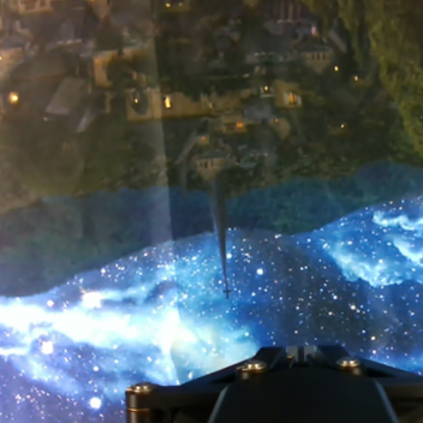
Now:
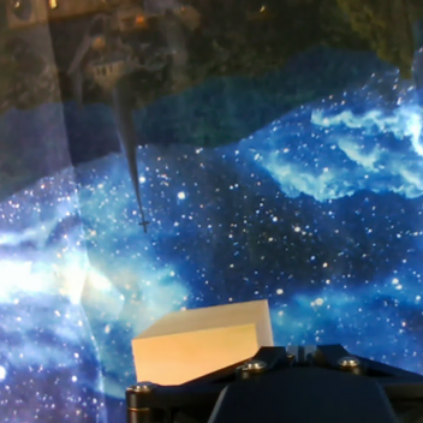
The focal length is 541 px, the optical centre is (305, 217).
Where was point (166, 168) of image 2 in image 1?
[249, 248]
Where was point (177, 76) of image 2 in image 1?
[266, 174]
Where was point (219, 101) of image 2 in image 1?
[298, 198]
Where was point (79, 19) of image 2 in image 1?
[189, 120]
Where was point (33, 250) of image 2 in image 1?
[132, 306]
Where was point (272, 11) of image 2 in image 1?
[349, 129]
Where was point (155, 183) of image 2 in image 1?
[239, 259]
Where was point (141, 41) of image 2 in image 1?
[239, 143]
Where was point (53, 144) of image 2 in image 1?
[157, 221]
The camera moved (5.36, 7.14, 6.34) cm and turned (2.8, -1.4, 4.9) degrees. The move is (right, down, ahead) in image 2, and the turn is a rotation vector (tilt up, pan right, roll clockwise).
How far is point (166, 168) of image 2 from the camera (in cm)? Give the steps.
Match in image 1: (249, 248)
Lens distortion: small
Corrected for the turn = (249, 248) rotated by (-2.8, 1.4, -4.9) degrees = (266, 279)
Disparity in y = 279 - 168 = 111 px
Pixels from centre = 279 - 217 = 62 px
Depth = (focal length · move down - pixels from centre · move ahead) / disparity = (541 · 7.14 - 62 · 6.34) / 111 = (3862.74 - 393.08) / 111 = 3469.66 / 111 = 31.3 cm
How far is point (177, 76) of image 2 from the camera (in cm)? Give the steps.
Match in image 1: (266, 174)
Lens distortion: small
Corrected for the turn = (266, 174) rotated by (-2.8, 1.4, -4.9) degrees = (277, 203)
Disparity in y = 203 - 76 = 127 px
Pixels from centre = 203 - 217 = -14 px
Depth = (focal length · move down - pixels from centre · move ahead) / disparity = (541 · 7.14 - (-14) · 6.34) / 127 = (3862.74 - (-88.76)) / 127 = 3951.5 / 127 = 31.1 cm
